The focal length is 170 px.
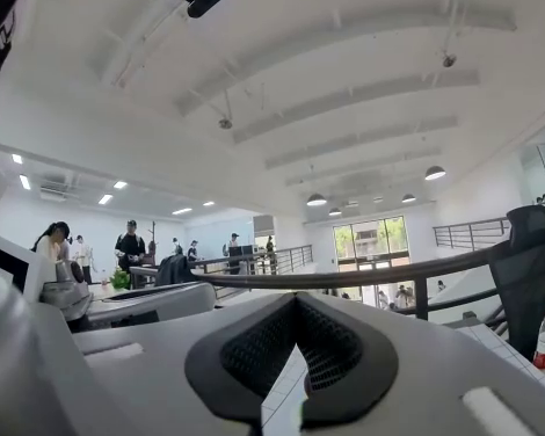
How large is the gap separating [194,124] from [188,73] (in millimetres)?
902

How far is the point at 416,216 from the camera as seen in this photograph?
12.531ft

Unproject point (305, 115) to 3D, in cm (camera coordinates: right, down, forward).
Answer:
(48.1, -158.4, 241.4)

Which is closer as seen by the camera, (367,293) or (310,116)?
(310,116)

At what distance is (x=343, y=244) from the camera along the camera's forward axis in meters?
4.730

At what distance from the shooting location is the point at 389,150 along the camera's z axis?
309.2cm

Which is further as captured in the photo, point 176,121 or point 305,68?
point 176,121

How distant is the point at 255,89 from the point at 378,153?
9.460ft

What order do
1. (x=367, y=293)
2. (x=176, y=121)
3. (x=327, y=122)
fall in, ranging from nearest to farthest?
1. (x=176, y=121)
2. (x=327, y=122)
3. (x=367, y=293)

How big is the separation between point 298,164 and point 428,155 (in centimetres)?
301.9

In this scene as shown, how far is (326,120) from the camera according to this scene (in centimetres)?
260.5

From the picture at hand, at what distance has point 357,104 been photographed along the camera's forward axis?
220.4cm

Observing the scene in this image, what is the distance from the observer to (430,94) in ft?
5.533

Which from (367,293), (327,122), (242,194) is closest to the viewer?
(327,122)

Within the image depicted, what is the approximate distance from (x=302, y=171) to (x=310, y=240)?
209.2 cm

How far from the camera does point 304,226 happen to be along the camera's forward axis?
524.9cm

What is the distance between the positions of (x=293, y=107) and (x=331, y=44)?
115.5 cm

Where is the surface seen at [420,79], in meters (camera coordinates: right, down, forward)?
(2.063, -1.966, 1.525)

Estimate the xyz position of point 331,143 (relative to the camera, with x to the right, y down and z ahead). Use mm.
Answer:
(1161, -1507, 3216)

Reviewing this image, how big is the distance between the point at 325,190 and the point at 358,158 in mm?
1435

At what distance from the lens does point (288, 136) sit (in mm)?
3054

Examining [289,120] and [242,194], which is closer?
[289,120]

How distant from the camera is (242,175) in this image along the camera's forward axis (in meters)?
3.504
